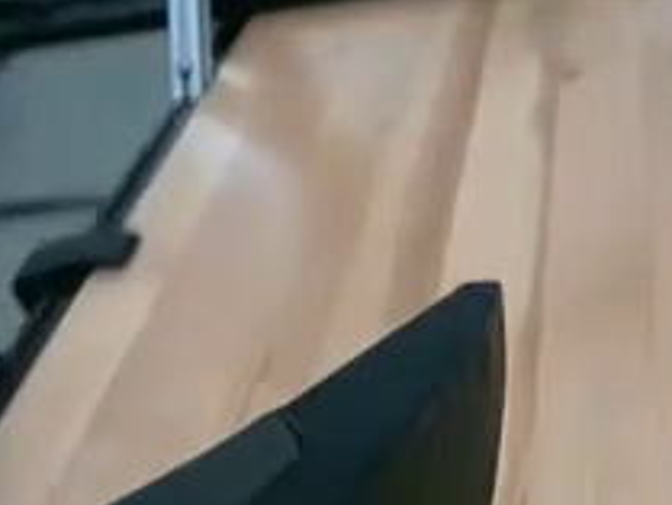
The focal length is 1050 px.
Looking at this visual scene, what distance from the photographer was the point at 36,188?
2267mm

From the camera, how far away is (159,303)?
0.504 metres

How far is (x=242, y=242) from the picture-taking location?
1.711 feet

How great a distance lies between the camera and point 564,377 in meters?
0.382

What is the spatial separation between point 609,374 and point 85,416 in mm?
212

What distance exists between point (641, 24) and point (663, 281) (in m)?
0.219

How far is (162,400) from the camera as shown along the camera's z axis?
0.452 meters

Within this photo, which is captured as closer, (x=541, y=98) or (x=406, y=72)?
(x=541, y=98)

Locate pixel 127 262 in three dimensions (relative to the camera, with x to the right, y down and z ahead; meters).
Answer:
(-0.094, 0.003, 0.538)

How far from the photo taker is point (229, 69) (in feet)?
2.216

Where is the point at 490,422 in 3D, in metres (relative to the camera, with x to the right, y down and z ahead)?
(0.014, 0.016, 0.098)

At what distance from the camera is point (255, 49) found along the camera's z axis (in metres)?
0.687

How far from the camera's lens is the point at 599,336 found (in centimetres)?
39.3

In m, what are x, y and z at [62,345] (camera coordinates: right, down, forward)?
(-0.113, 0.039, 0.505)

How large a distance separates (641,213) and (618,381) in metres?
0.097

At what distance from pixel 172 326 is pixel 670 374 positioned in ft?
0.734

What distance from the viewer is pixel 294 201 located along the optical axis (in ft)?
1.753

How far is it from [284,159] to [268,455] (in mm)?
500

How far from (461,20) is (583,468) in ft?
1.168
